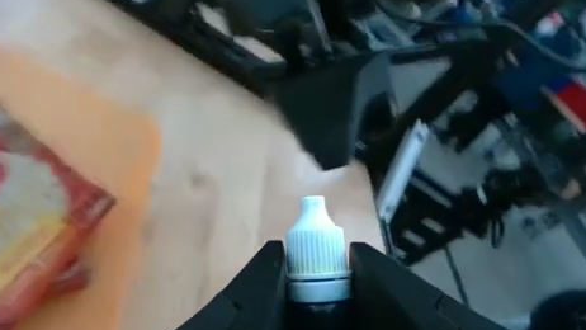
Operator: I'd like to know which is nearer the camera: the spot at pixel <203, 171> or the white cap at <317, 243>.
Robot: The white cap at <317, 243> is closer to the camera.
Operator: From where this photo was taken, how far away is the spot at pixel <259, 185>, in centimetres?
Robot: Maybe 44.2 cm.
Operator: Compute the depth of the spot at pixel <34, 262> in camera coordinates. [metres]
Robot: It's about 0.207 m away.
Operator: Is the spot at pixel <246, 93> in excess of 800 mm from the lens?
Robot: no
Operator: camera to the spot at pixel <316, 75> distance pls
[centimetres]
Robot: I'd say 19.4 cm.
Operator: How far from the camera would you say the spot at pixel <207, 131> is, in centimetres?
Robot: The camera is 44.8 cm from the spot at pixel <207, 131>.
